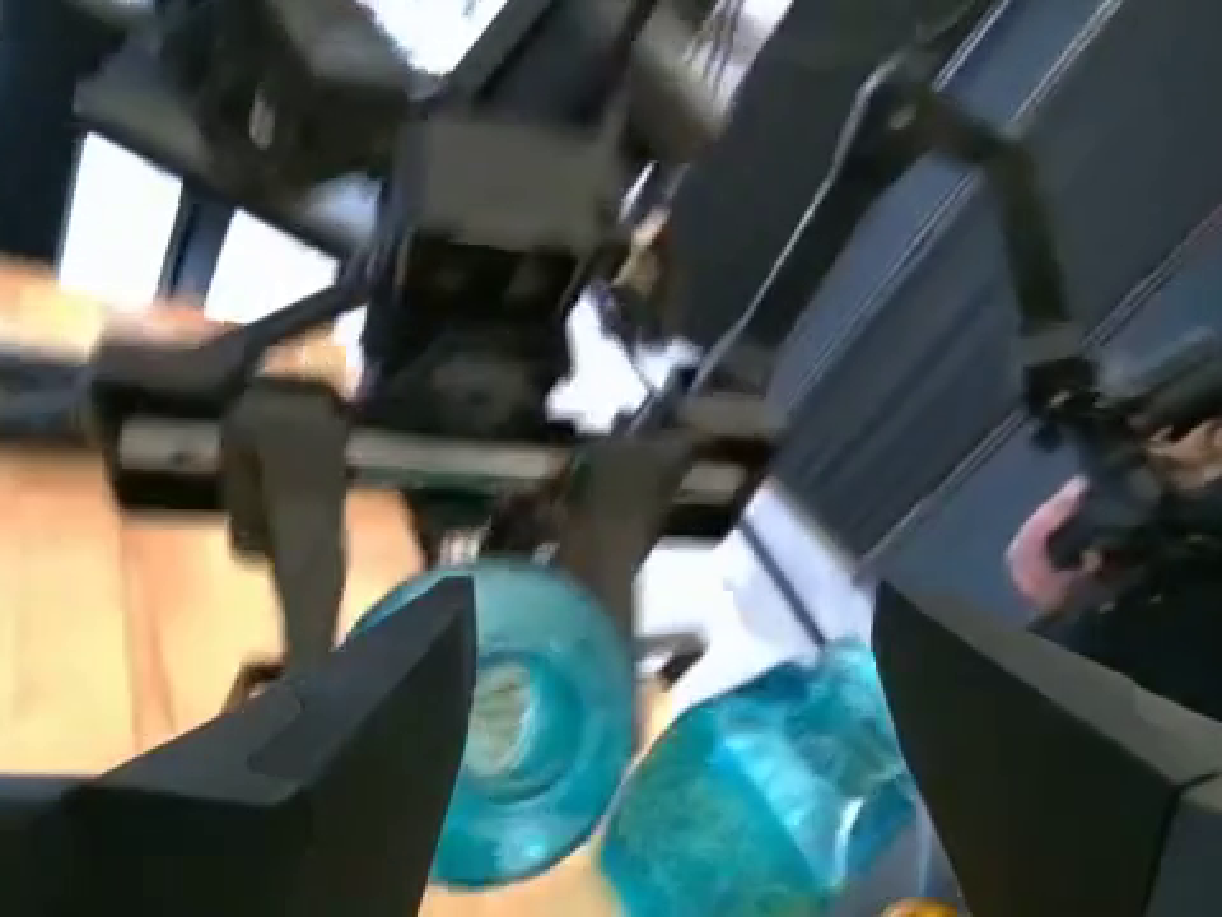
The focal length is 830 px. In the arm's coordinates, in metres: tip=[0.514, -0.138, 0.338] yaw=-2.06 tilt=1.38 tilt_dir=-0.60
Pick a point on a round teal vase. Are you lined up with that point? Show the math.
Round teal vase: at (518, 709)
Going straight down, the gripper lands at: (455, 874)
Error right in the image ≈ 0.002 m
Error up in the image ≈ 0.025 m
Image right, in the arm's axes = (cos(yaw), sin(yaw)) = (cos(-2.06), sin(-2.06)) = (-0.470, -0.883)
Image up, in the arm's axes = (-sin(yaw), cos(yaw)) = (0.883, -0.470)
Move = error right · image right + error up · image up = 0.002 · (-0.470, -0.883) + 0.025 · (0.883, -0.470) = (0.021, -0.014) m
Target = tip + move = (0.514, -0.138) + (0.021, -0.014) = (0.535, -0.152) m
Length of the move = √(0.021² + (-0.014)²) = 0.025 m
Lined up (within 0.02 m)? 0.025 ≥ 0.02, so no
